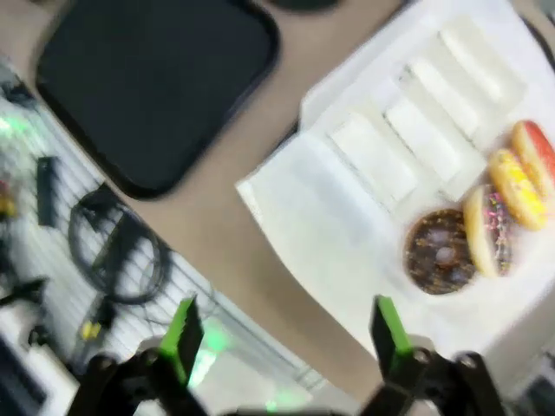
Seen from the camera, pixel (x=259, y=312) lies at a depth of 372 millimetres.
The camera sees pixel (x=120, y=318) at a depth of 567 millimetres.
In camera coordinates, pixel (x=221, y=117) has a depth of 342 millimetres.
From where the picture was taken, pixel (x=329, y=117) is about 299 millimetres away.
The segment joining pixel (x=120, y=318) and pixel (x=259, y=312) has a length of 371 millimetres.
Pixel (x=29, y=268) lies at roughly 600 millimetres from the camera.
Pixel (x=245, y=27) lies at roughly 323 millimetres from the camera.
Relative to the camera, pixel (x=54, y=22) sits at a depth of 349 millimetres.
